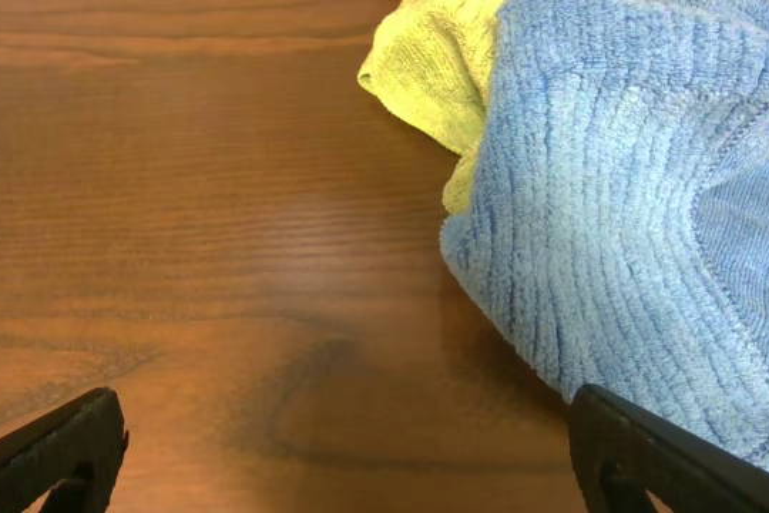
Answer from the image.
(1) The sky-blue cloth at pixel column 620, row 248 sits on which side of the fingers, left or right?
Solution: Right
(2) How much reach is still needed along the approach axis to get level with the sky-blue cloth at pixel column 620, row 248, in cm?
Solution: About 9.5 cm
